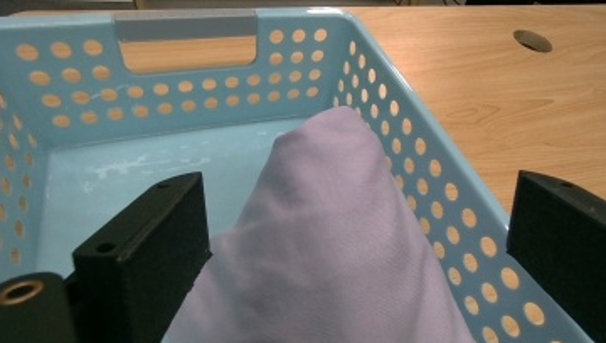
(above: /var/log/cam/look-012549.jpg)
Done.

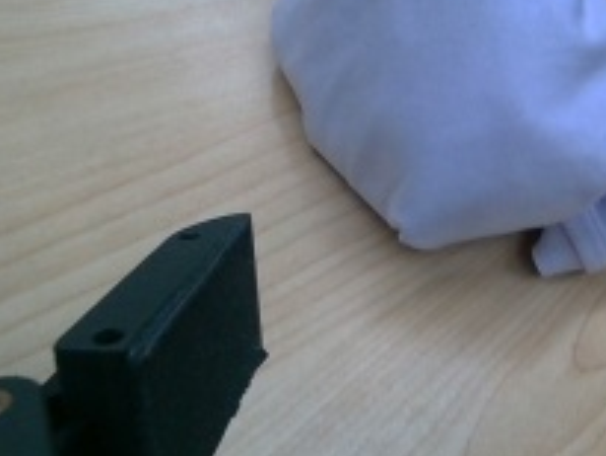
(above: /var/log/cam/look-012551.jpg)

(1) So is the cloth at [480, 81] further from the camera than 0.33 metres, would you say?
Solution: no
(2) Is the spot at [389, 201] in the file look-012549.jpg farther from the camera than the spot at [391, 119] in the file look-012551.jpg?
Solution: no
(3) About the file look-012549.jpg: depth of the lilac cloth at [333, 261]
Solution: ~0.116 metres
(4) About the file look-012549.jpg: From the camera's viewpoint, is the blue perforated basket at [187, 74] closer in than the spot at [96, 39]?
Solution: no
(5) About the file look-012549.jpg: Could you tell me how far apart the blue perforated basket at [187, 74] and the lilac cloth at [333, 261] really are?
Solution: ~0.171 metres
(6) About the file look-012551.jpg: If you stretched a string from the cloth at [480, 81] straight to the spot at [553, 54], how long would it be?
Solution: ~0.020 metres
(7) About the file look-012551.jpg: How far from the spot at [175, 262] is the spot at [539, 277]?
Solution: ~0.139 metres
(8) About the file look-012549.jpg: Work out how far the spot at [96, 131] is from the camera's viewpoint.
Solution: ~0.242 metres
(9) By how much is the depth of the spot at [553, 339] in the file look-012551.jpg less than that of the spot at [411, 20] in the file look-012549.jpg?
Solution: 0.239 metres
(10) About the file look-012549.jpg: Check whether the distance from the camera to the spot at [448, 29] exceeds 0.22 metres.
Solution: yes
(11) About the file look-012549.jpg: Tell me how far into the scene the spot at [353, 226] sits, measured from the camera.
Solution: ~0.120 metres
